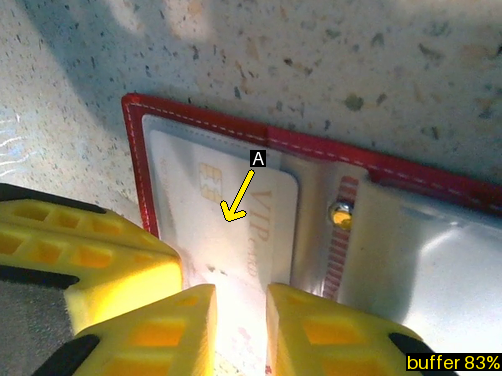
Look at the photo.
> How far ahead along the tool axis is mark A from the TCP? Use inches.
0.5 inches
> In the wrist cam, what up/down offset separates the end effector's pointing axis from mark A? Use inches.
0.8 inches up
